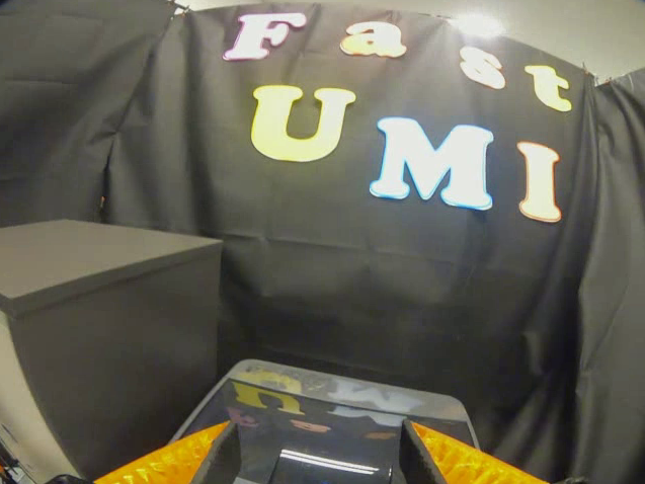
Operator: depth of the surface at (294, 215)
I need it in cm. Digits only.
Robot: 60.3
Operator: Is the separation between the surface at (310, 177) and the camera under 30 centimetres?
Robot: no
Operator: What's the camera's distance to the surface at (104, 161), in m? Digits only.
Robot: 0.688
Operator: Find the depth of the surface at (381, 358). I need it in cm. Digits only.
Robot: 56.8
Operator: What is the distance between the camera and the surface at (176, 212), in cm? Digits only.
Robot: 65.8
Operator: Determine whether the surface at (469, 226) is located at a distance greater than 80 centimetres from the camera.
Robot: no
